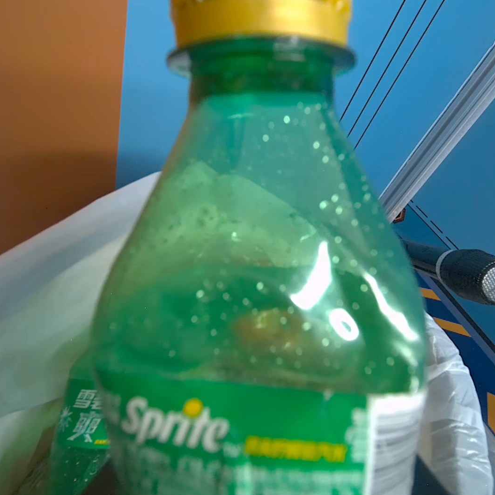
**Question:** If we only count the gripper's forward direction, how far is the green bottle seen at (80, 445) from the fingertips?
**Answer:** Approximately 4.5 centimetres

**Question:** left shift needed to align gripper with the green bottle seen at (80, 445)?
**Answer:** Yes

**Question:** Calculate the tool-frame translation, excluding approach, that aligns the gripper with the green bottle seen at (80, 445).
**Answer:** Left 10.0 centimetres, down 8.8 centimetres

